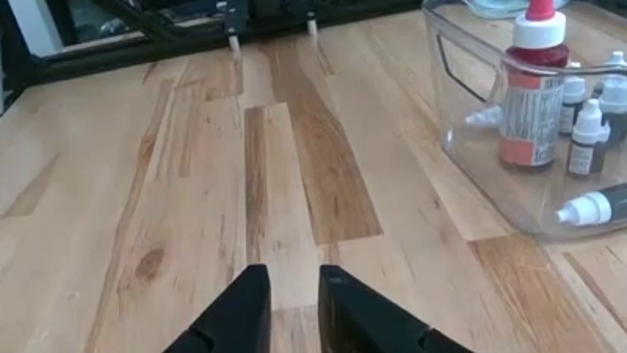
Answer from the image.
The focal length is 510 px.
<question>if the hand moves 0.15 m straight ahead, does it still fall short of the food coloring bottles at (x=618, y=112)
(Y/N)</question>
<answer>Y</answer>
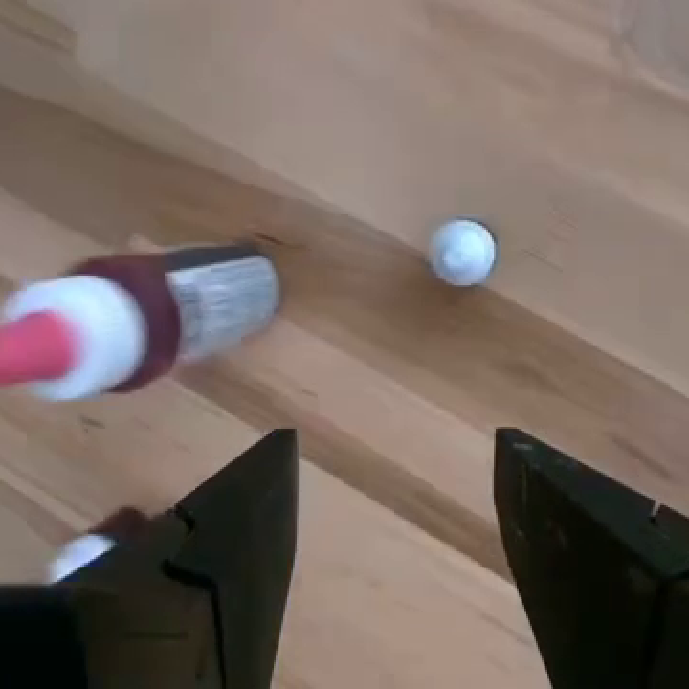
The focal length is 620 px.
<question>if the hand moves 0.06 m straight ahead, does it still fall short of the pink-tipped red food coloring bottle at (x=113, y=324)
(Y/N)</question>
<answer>N</answer>
